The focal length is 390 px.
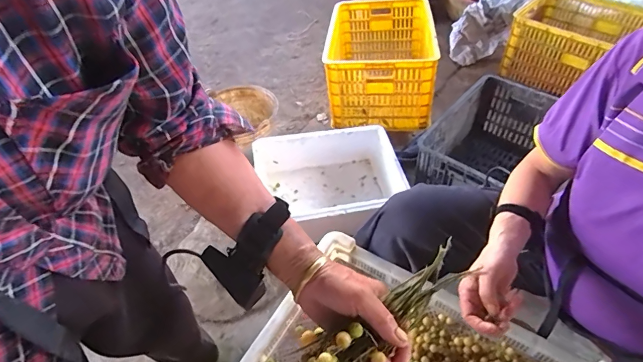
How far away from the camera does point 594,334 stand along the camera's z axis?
66.3cm

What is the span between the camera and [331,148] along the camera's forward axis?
1349 millimetres

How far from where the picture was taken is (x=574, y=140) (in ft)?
2.032

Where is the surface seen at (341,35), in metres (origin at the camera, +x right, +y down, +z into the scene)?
(0.102, -0.730, 1.925)

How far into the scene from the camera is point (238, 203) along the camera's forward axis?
1.243ft

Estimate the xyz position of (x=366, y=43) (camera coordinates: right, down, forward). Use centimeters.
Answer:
(22.5, -68.3, 190.4)

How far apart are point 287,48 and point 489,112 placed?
1193 mm

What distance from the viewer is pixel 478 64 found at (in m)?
1.945

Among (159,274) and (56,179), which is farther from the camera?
(159,274)

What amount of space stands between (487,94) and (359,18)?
76.2 centimetres

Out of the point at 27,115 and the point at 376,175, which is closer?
the point at 27,115

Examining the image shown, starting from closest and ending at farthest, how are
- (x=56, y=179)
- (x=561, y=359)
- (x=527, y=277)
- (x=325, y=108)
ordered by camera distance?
1. (x=56, y=179)
2. (x=561, y=359)
3. (x=527, y=277)
4. (x=325, y=108)

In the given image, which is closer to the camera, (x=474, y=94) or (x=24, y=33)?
(x=24, y=33)

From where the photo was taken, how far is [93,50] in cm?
23.6

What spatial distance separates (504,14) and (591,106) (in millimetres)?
1603

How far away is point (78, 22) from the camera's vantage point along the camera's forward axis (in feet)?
0.692

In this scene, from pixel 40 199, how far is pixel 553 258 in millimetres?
740

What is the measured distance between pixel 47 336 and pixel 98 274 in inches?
2.84

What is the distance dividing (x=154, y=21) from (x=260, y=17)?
8.312 feet

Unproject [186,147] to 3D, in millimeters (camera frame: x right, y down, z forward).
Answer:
(-123, -31, 356)

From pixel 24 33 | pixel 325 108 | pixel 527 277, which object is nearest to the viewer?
pixel 24 33

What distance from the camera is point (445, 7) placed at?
7.241 ft

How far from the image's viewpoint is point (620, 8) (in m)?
1.659
